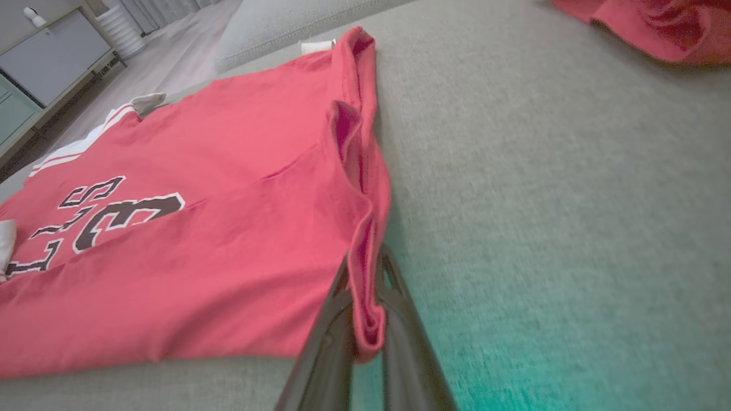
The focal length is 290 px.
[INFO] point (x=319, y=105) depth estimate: 7.6 inches
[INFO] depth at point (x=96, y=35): 89.2 inches
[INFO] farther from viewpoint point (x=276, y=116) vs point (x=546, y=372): point (x=276, y=116)
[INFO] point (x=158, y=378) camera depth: 4.6 inches
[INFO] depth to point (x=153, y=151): 8.7 inches
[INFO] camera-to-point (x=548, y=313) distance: 3.7 inches
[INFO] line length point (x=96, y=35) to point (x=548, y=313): 133.5 inches
